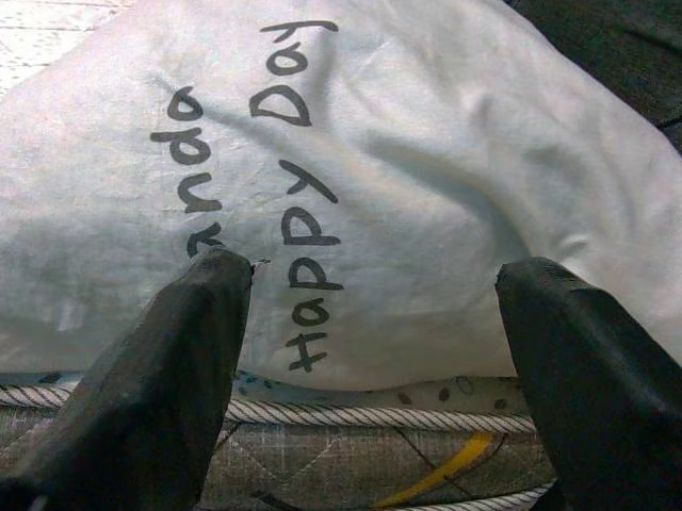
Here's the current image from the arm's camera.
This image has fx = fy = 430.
closer to viewer the spot at x=141, y=279 vs the spot at x=269, y=400 = spot at x=141, y=279
the spot at x=230, y=272 or the spot at x=437, y=279 in front = spot at x=230, y=272
depth order the spot at x=642, y=22 vs the spot at x=504, y=121 - farther = spot at x=642, y=22
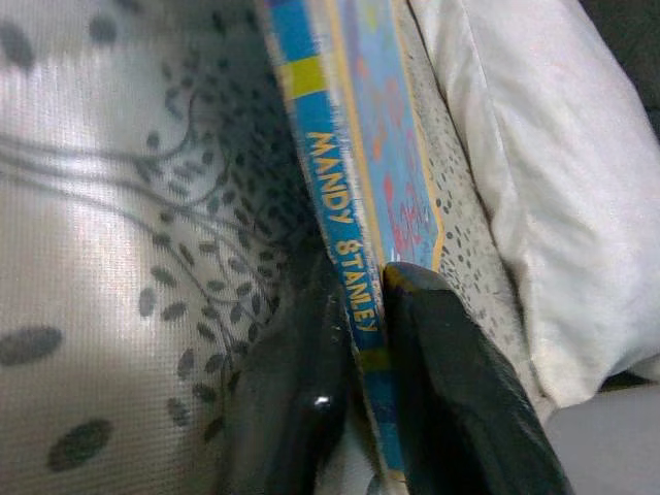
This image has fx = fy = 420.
closer to viewer the spot at x=520, y=234 vs the spot at x=407, y=230 = spot at x=407, y=230
